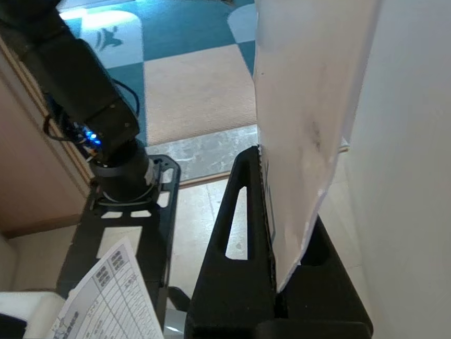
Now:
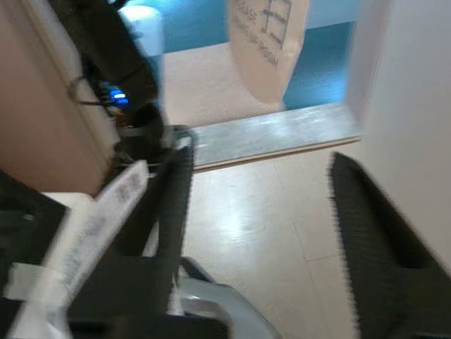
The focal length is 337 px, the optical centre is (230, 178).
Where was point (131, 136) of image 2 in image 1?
[107, 177]
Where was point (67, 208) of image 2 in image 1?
[23, 322]
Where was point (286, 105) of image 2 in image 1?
hidden
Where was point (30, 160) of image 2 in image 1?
[3, 187]
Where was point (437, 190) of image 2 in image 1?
[435, 219]
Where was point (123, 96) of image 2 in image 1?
[95, 137]
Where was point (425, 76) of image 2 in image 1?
[418, 97]
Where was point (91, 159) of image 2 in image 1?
[70, 182]
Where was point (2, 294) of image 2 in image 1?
out of view
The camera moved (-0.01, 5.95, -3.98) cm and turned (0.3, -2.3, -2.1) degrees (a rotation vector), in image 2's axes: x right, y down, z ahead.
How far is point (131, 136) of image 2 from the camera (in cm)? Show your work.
Same point in image 1: (107, 177)
Lens distortion: small
Without the rotation = (107, 177) rotated by (-0.3, 2.3, 2.1) degrees = (122, 175)
Disparity in y = 175 − 136 = 39 px
Pixels from centre = 175 − 178 = -3 px
Depth = (focal length × move down − pixels from centre × move ahead) / disparity = (337 × 5.95 − (-3) × (-3.98)) / 39 = (2005.15 − 11.94) / 39 = 1993.21 / 39 = 51.1 cm
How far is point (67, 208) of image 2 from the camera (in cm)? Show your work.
Same point in image 1: (23, 322)
Lens distortion: small
Without the rotation = (23, 322) rotated by (-0.3, 2.3, 2.1) degrees = (36, 313)
Disparity in y = 313 − 208 = 105 px
Pixels from centre = 313 − 178 = 135 px
Depth = (focal length × move down − pixels from centre × move ahead) / disparity = (337 × 5.95 − 135 × (-3.98)) / 105 = (2005.15 − (-537.3)) / 105 = 2542.45 / 105 = 24.2 cm
